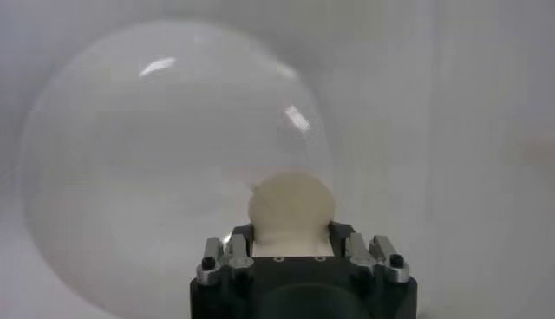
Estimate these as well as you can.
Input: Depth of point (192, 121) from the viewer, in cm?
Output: 31.1 cm
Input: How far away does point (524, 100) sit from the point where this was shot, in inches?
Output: 14.1 in
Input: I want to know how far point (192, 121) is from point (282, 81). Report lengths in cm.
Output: 11.3 cm
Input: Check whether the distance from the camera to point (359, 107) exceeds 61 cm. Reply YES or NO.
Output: NO
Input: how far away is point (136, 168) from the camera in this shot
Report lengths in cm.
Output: 29.0 cm
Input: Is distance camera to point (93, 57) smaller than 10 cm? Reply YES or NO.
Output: NO
